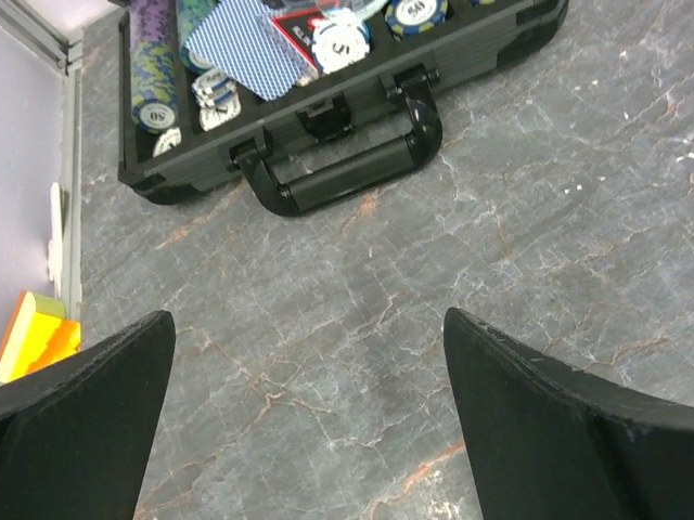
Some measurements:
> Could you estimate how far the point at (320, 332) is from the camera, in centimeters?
31.9
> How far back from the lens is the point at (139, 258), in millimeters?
390
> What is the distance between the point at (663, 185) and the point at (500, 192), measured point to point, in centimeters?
8.9
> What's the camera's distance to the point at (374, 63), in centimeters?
30.6
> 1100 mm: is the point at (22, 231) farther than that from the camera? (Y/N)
N
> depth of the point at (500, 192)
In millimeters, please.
313
